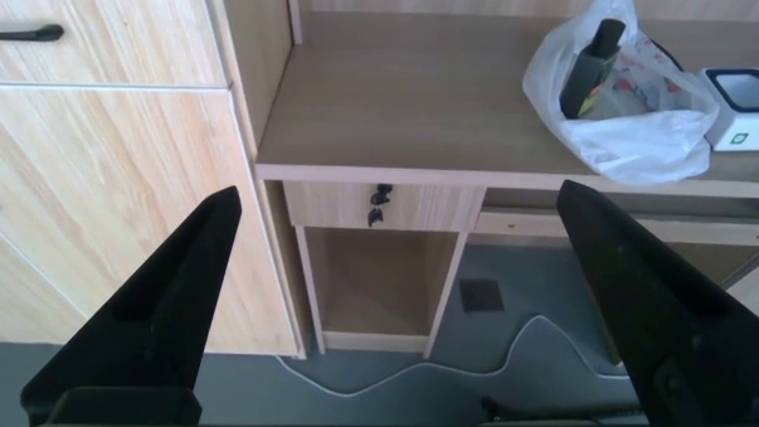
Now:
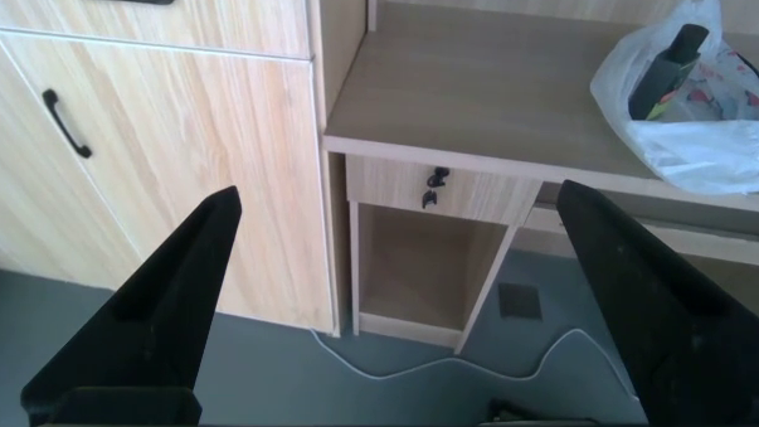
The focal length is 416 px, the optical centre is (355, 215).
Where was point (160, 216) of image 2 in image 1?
[90, 263]
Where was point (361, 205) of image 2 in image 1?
[308, 229]
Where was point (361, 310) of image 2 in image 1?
[324, 329]
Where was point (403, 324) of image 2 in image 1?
[369, 337]
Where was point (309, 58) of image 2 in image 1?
[226, 86]
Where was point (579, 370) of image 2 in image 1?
[545, 357]
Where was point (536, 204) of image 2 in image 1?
[483, 209]
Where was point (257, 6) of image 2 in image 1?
[159, 36]
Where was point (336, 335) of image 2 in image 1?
[302, 357]
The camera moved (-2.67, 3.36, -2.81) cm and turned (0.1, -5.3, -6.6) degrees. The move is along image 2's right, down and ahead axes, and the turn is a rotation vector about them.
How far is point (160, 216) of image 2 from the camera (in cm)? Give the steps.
Same point in image 1: (90, 263)
Lens distortion: small
With the camera's turn undone = (90, 263) rotated by (-0.1, 5.3, 6.6) degrees = (138, 234)
Disparity in x = 138 − 160 = -22 px
Pixels from centre = 138 − 355 = -217 px
Depth = (focal length × move right − pixels from centre × move ahead) / disparity = (416 × (-2.67) − (-217) × (-2.81)) / (-22) = (-1110.72 − 609.77) / (-22) = -1720.49 / (-22) = 78.2 cm
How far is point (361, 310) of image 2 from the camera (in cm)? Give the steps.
Same point in image 1: (324, 329)
Lens distortion: small
With the camera's turn undone = (324, 329) rotated by (-0.1, 5.3, 6.6) degrees = (350, 327)
Disparity in y = 327 − 310 = 17 px
Pixels from centre = 327 − 215 = 112 px
Depth = (focal length × move down − pixels from centre × move ahead) / disparity = (416 × 3.36 − 112 × (-2.81)) / 17 = (1397.76 − (-314.72)) / 17 = 1712.48 / 17 = 100.7 cm
